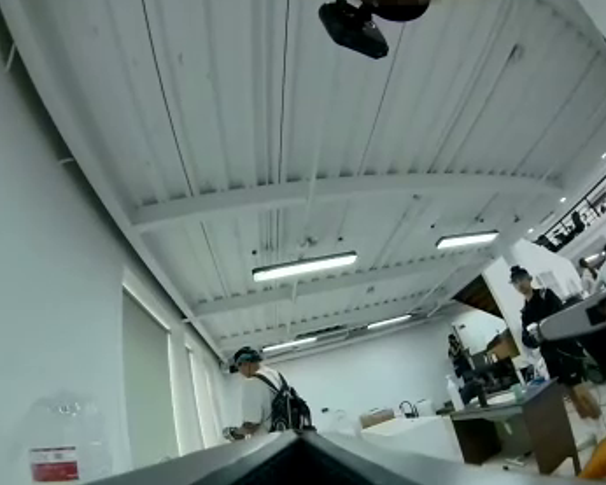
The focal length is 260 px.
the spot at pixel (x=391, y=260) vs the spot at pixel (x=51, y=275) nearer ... The spot at pixel (x=51, y=275)
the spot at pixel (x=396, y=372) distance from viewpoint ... 463 centimetres
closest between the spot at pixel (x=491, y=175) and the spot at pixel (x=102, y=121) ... The spot at pixel (x=102, y=121)
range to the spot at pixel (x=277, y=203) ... 258 centimetres
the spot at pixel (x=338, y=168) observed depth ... 261 centimetres
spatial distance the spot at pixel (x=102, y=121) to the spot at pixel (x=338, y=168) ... 206 centimetres
